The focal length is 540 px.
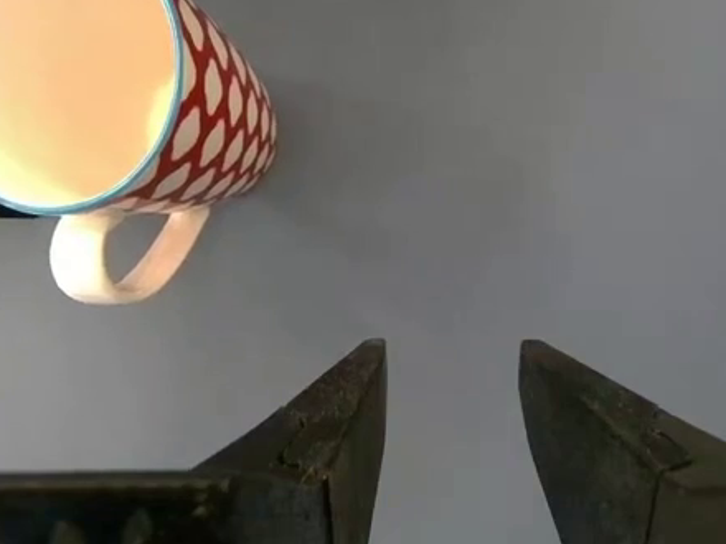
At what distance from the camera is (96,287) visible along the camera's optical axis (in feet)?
0.567

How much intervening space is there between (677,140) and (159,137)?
0.196 m

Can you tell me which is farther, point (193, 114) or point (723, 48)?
point (723, 48)

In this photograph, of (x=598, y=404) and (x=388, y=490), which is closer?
(x=598, y=404)

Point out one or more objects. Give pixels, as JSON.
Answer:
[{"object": "red-patterned mug", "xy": [70, 101]}]

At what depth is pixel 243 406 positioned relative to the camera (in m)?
0.259

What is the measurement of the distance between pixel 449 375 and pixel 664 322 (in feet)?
0.311

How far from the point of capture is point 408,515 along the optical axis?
24.7 cm

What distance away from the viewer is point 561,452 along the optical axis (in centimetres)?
8.2

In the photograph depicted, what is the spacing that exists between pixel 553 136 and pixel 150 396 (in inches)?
8.80

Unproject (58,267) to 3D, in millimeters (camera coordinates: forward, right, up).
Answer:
(169, -92, 1)

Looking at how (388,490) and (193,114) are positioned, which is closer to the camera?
(193,114)

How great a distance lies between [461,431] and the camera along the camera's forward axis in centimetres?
23.9

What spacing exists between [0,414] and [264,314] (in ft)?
0.501

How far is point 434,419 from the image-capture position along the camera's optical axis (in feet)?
0.791

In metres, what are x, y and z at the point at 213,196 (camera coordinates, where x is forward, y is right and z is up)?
(0.201, -0.054, 0.028)

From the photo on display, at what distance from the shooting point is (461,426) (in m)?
0.239

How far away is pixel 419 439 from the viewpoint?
243 millimetres
